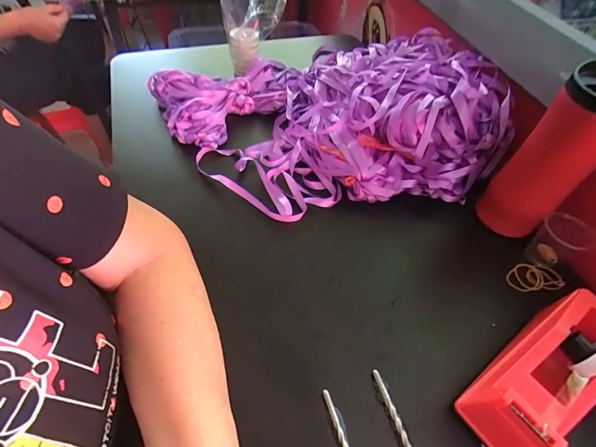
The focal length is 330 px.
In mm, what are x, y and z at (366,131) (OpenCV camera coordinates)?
(91, -122, 441)

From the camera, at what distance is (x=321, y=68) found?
55.3 cm

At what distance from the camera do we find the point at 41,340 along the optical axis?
18.8 cm

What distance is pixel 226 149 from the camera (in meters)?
0.476

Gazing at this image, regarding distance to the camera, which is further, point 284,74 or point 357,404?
point 284,74

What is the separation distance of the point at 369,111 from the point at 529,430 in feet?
1.200

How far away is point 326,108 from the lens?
0.494m

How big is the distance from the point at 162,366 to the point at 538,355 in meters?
0.295

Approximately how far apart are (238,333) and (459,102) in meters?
0.371

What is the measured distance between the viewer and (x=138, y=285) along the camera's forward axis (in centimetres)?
27.0

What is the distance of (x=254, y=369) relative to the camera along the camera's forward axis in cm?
30.8

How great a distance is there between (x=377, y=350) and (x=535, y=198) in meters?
0.237

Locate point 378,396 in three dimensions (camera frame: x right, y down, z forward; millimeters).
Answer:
(71, 153, 294)

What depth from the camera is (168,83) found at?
0.543 meters

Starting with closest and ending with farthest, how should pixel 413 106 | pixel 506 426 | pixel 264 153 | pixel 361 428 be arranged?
1. pixel 506 426
2. pixel 361 428
3. pixel 413 106
4. pixel 264 153

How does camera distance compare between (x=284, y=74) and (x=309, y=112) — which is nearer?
(x=309, y=112)

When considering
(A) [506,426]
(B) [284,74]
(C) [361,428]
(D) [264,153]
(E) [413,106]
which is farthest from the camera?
(B) [284,74]

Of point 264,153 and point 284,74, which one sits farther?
point 284,74

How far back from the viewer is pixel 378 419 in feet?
0.927

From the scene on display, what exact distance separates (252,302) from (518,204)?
0.313 metres

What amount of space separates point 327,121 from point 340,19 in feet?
2.500

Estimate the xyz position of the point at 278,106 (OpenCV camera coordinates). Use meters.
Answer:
(-0.032, -0.189, 0.533)

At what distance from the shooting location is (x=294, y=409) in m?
0.288
